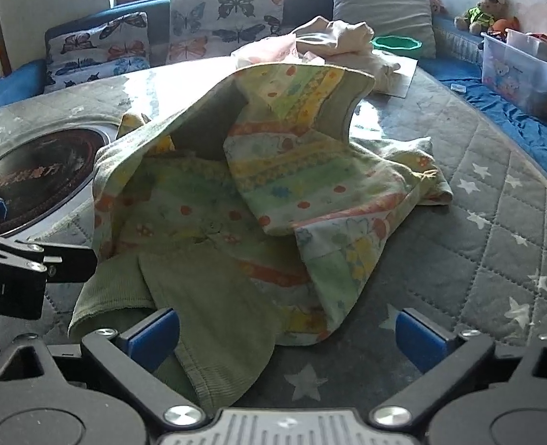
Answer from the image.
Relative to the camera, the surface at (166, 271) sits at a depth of twenty-one centimetres.
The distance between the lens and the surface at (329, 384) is seventeen centimetres.
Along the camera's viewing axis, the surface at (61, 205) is thirty-one centimetres out.
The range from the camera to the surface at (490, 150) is thirty-four centimetres.
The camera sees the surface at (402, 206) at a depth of twenty-five centimetres.
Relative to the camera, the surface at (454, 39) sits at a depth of one hundred fifty-five centimetres.
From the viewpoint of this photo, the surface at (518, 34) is one hundred eight centimetres away.
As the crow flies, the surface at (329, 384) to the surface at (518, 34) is one hundred sixty-one centimetres.
